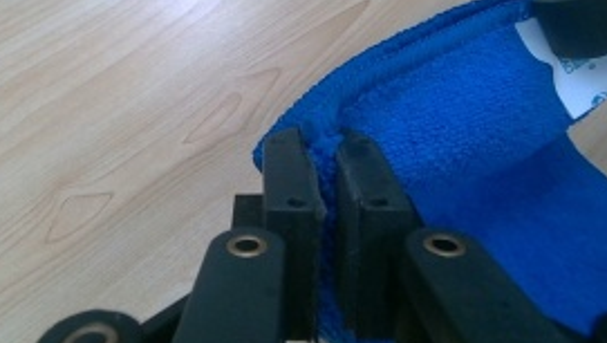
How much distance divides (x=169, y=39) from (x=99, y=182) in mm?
89

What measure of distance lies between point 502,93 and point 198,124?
13.6 centimetres

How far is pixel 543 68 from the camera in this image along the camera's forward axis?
141 mm

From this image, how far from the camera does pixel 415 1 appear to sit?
270 mm

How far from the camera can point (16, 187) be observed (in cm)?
19.7

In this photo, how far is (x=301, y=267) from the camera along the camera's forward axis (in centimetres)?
7.9

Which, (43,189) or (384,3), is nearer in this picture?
(43,189)

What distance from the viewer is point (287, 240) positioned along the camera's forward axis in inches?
3.07

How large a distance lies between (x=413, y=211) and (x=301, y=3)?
21.5 centimetres

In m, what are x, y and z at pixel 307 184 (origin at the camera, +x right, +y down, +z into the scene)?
(0.001, 0.002, 0.083)

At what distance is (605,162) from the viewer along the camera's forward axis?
0.712ft

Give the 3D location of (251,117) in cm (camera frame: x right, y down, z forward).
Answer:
(-2.4, -2.5, 22.2)

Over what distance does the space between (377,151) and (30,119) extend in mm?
188

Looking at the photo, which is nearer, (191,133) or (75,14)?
(191,133)

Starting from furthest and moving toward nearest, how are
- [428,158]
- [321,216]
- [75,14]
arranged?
1. [75,14]
2. [428,158]
3. [321,216]

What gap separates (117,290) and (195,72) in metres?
0.111

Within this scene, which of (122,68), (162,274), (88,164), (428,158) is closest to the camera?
(428,158)

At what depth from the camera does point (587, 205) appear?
0.201m

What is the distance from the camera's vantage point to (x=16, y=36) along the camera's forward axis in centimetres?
24.4

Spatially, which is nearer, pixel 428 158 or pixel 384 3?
pixel 428 158

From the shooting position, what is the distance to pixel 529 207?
199 millimetres

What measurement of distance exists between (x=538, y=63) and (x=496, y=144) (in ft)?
0.123

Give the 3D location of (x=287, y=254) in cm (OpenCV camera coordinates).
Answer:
(-0.3, 1.3, 7.8)
